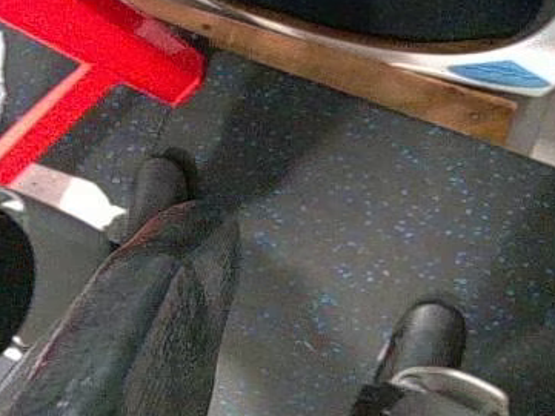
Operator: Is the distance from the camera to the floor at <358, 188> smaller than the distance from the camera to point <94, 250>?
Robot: no
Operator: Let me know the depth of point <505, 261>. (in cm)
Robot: 61.1 centimetres
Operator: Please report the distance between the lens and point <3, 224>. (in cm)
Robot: 34.8 centimetres
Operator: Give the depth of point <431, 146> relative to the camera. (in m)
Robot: 0.627 metres
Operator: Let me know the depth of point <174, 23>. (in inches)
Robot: 30.4 inches
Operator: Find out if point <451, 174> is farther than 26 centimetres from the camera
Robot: yes
